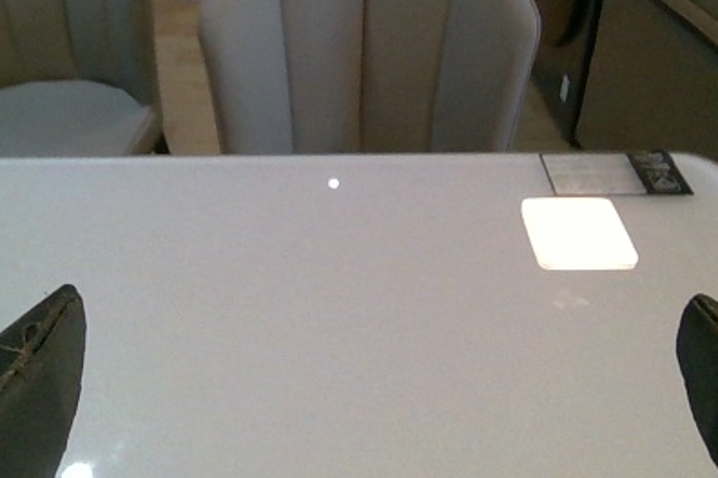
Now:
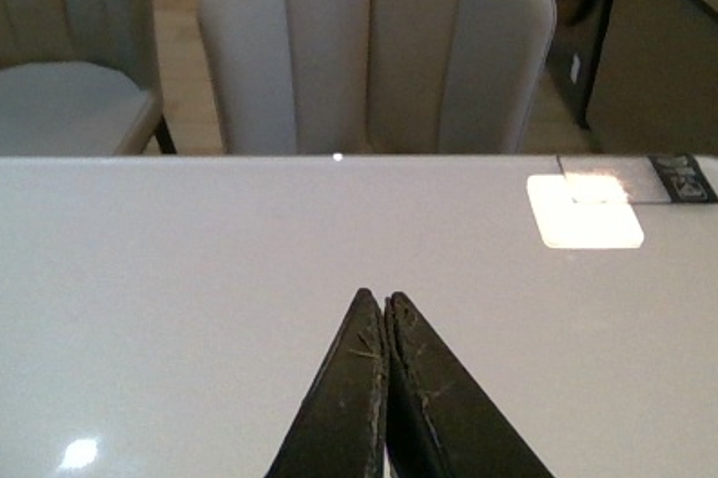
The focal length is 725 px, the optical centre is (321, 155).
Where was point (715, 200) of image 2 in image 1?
[688, 191]
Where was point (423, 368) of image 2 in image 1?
on the gripper
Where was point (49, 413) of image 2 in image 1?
hidden
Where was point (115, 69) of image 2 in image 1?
[116, 87]
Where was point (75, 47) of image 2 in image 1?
[77, 66]
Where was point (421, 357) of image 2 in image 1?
on the gripper
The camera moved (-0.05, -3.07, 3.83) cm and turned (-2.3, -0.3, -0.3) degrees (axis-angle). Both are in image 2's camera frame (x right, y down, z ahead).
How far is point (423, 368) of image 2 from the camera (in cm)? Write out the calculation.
Same point in image 1: it moves with the camera, so can't triangulate
Depth by eye ≈ 8.2 cm
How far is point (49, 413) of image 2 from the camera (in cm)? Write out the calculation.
Same point in image 1: hidden, so can't triangulate
Depth by eye ≈ 49.7 cm
